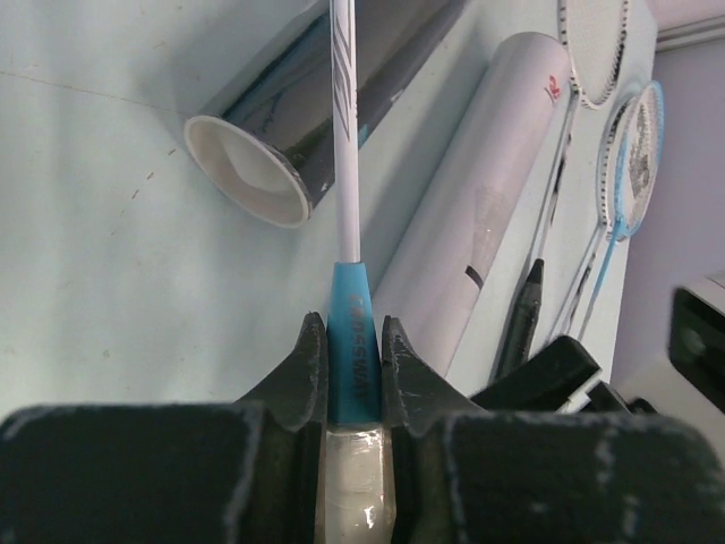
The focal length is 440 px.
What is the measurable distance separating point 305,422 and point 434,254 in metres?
0.23

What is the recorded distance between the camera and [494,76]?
13.36 inches

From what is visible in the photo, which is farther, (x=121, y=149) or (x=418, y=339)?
(x=418, y=339)

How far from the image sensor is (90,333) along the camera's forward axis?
0.619 ft

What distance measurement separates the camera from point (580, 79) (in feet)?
1.69

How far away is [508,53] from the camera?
0.34 m

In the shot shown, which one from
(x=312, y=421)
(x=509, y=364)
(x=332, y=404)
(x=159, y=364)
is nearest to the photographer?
(x=312, y=421)

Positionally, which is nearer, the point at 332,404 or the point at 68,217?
the point at 332,404

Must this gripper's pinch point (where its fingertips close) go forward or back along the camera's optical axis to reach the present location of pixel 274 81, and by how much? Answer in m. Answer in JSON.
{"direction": "forward", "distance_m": 0.033}

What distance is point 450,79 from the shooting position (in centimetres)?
34.6

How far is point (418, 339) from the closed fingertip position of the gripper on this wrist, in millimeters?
121

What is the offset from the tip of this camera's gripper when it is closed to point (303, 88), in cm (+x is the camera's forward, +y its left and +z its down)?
(3.5, 2.5, -9.6)

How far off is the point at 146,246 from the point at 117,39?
88mm

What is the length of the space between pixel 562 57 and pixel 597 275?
379 millimetres

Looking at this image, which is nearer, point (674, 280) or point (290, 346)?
point (290, 346)

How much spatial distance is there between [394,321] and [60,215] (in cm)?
14.3

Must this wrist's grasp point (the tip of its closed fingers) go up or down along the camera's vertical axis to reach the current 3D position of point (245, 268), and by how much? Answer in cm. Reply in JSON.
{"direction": "up", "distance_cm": 2.2}

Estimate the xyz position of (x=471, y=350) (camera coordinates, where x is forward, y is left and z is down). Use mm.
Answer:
(411, -98, 70)

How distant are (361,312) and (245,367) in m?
0.14

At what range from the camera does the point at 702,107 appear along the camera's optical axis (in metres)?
0.73

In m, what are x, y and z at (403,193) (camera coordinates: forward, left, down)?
(0.322, -0.027, -0.060)

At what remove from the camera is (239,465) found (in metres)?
0.04

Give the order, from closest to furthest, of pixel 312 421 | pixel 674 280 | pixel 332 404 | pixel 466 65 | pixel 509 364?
pixel 312 421
pixel 332 404
pixel 466 65
pixel 509 364
pixel 674 280

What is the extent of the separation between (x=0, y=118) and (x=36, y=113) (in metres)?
0.01

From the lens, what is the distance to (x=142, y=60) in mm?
192

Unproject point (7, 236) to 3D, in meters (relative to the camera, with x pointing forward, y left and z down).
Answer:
(0.166, 0.136, -0.015)

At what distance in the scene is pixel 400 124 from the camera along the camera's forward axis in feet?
1.02
